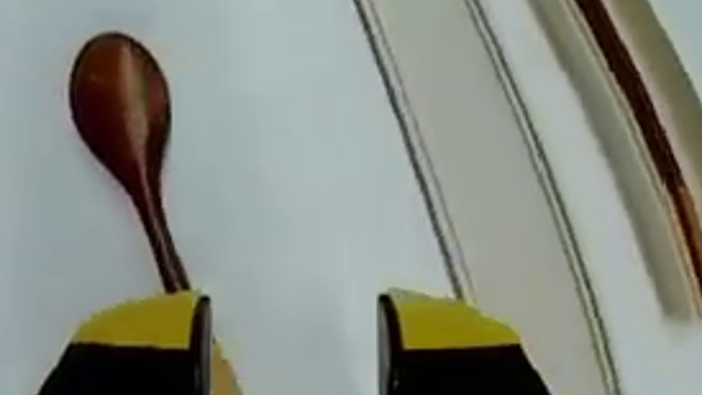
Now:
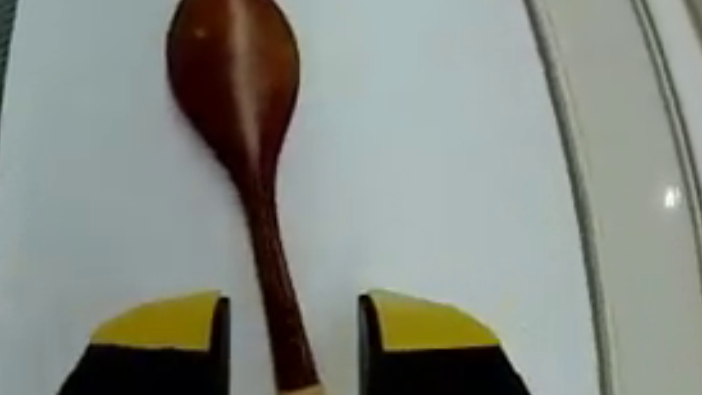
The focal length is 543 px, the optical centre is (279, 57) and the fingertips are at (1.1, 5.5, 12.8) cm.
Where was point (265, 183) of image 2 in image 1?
[154, 204]
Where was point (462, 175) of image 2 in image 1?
[315, 178]
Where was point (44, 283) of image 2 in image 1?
out of view
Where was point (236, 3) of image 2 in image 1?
[125, 56]
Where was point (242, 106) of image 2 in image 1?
[133, 140]
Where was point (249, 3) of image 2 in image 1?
[132, 55]
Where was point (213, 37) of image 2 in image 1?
[109, 84]
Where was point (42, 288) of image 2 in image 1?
[1, 308]
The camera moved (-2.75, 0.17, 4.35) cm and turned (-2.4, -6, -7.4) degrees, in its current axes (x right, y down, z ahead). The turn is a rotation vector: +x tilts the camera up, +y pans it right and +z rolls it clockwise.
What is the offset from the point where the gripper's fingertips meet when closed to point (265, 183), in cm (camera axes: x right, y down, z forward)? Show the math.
In image 1: (154, 204)
Lens distortion: too large to triangulate
Depth by eye ≈ 15.0 cm
Right of the camera = (x − centre x) × depth / focal length = (265 − 279) × 15.0 / 543 = -0.4 cm
Down from the camera = (y − centre y) × depth / focal length = (183 − 57) × 15.0 / 543 = 3.5 cm
Offset = (right, down, depth) − fingertips = (-0.4, 3.5, 15.0) − (1.1, 5.5, 12.8) = (-1.5, -2.0, 2.2) cm
Between the fingers? no
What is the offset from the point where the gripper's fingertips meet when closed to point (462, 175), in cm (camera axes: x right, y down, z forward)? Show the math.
In image 1: (315, 178)
Lens distortion: too large to triangulate
Depth by eye ≈ 15.7 cm
Right of the camera ≈ 5.6 cm
Down from the camera ≈ 3.6 cm
Offset = (right, down, depth) − fingertips = (5.6, 3.6, 15.7) − (1.1, 5.5, 12.8) = (4.5, -1.9, 2.9) cm
Between the fingers? no
